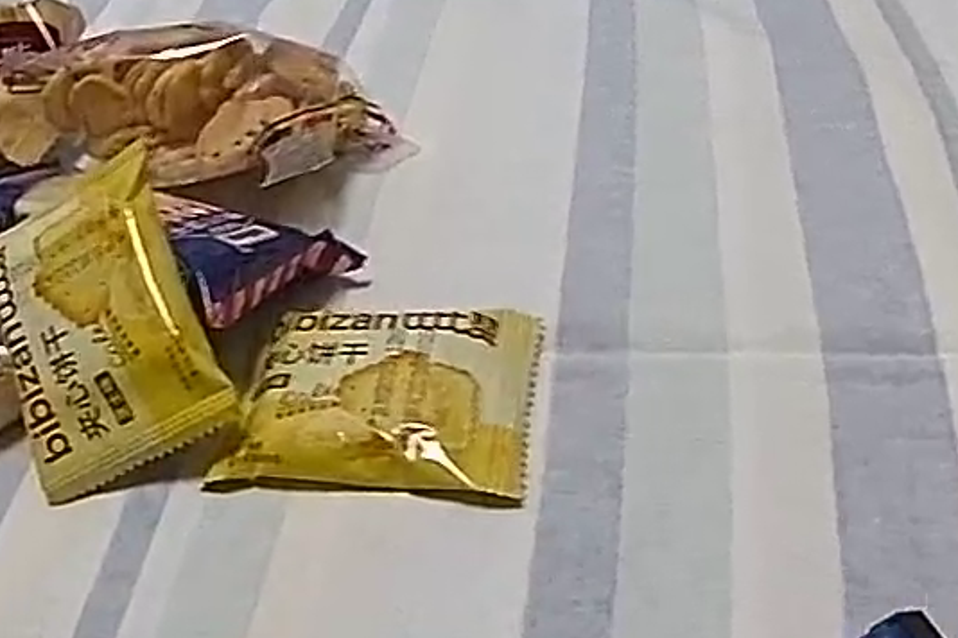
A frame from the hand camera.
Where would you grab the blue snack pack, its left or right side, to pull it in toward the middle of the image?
Right.
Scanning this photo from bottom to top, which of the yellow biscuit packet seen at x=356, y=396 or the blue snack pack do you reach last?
The blue snack pack.
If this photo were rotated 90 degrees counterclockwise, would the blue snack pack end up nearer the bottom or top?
Bottom.
